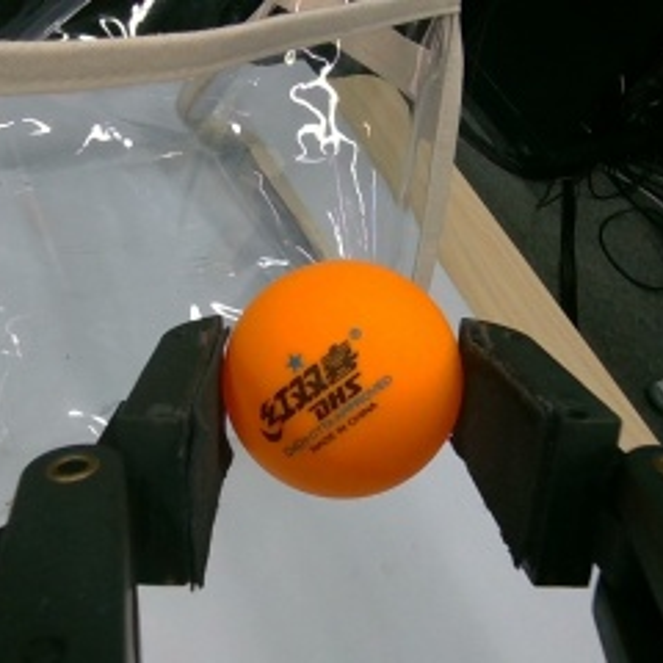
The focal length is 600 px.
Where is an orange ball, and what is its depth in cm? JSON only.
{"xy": [343, 374], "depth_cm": 8.3}
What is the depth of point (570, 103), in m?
1.460
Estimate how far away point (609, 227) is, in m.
1.574
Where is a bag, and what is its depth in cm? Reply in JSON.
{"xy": [42, 197], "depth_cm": 36.1}
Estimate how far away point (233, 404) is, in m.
0.091
